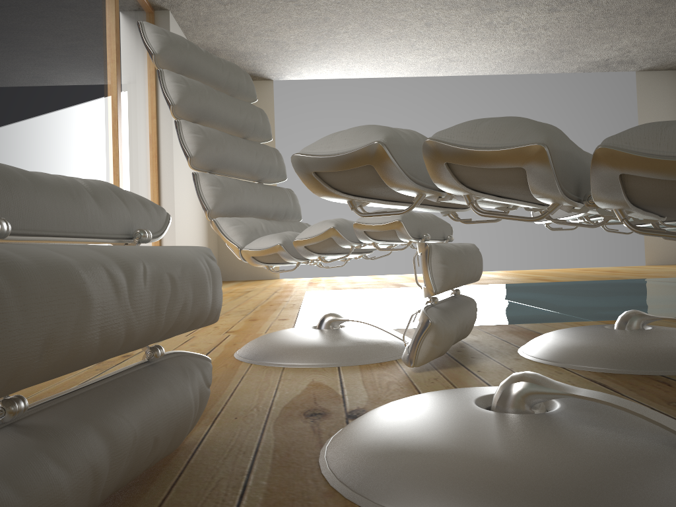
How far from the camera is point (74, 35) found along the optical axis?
3.39 metres

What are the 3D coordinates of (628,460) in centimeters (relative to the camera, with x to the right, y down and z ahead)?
(32, 24, 64)

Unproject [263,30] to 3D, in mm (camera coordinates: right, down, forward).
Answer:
(-720, -1972, 5621)

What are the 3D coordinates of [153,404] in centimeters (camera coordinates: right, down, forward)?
(-22, 20, 70)

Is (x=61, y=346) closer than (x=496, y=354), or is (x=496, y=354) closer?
(x=61, y=346)

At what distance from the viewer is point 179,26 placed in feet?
17.9

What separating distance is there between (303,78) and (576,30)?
311 centimetres

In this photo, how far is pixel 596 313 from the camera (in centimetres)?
238

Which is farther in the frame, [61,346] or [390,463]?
[390,463]

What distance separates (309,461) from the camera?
0.80 m

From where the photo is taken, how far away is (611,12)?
5.47m

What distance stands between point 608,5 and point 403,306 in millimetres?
3992

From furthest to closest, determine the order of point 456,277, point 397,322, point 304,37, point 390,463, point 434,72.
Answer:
1. point 434,72
2. point 304,37
3. point 397,322
4. point 456,277
5. point 390,463

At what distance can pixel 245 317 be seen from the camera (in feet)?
8.91

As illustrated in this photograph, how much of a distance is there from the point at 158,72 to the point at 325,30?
4.33m

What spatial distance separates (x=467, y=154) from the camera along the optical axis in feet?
1.83

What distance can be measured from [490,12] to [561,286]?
276cm

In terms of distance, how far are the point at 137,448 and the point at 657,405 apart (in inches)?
33.7

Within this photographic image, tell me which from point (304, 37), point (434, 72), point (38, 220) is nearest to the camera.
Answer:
point (38, 220)

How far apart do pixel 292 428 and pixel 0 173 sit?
0.59 meters

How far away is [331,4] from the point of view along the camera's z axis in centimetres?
508

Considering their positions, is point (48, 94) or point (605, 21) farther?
point (605, 21)

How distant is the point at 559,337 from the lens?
59.2 inches
